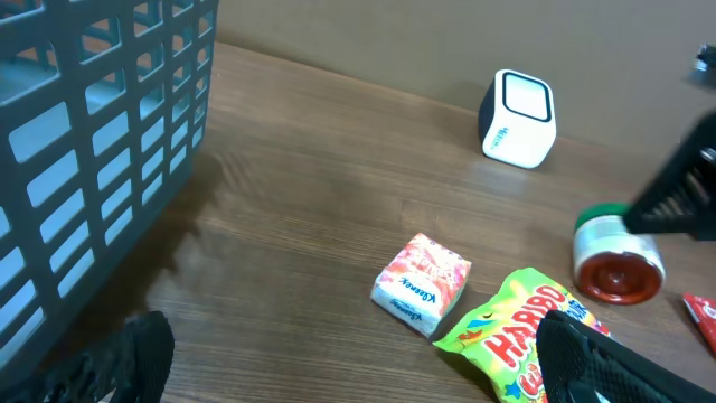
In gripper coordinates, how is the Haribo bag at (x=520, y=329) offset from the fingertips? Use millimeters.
116 mm to the right, 124 mm down, 122 mm forward.

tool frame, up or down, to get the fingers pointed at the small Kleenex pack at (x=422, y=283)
Down.

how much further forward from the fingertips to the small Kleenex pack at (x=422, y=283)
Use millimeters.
Approximately 144 mm.

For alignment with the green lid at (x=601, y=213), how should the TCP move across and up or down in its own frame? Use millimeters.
232 mm to the right, 89 mm down.

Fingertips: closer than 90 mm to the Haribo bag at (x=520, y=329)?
No.

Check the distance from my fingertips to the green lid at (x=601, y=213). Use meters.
Approximately 0.343 m.

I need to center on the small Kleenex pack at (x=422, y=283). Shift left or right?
Right.

